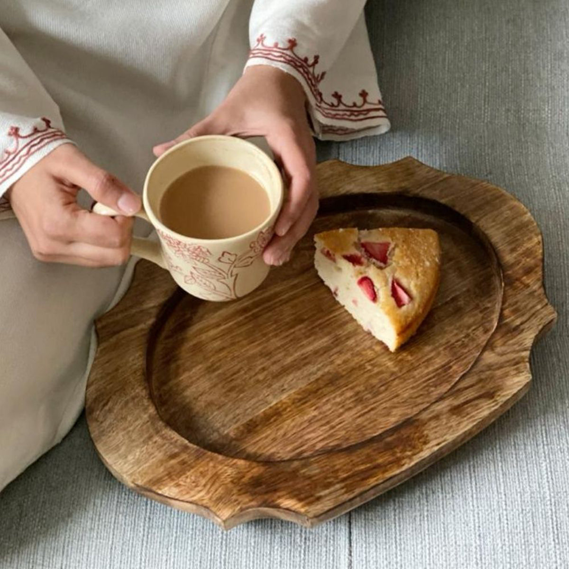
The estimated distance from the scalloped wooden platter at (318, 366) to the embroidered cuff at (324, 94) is 23cm.
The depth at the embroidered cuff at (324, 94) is 91cm.
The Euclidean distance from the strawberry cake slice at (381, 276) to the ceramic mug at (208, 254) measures 15cm.
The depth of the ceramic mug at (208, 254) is 71cm.
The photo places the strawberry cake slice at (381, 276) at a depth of 81cm.
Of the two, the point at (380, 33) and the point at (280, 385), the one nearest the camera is the point at (280, 385).
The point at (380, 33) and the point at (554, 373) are 36cm apart.
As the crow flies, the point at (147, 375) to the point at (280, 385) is 9cm.
